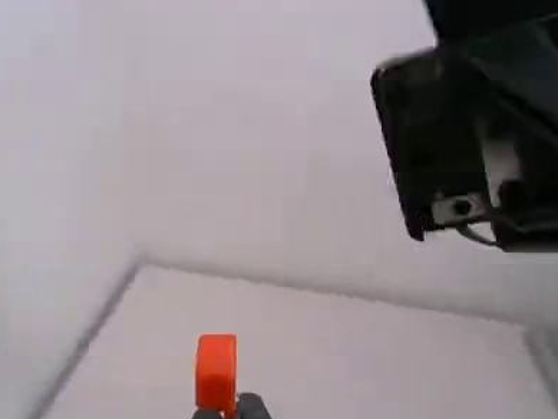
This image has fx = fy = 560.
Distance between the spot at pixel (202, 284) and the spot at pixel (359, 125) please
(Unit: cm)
A straight line from the spot at pixel (202, 284) to the spot at pixel (359, 125) would be 38.6 cm long.
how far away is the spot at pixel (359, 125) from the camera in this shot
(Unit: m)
The estimated depth of the spot at pixel (359, 125) from the camera is 0.900 m.
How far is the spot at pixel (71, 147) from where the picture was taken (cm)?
Measured from the camera, the spot at pixel (71, 147) is 69.7 cm away.
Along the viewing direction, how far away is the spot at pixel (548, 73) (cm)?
The spot at pixel (548, 73) has a depth from the camera of 14.2 cm.
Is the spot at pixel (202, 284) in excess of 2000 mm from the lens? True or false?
False.
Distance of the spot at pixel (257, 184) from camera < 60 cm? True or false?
False.
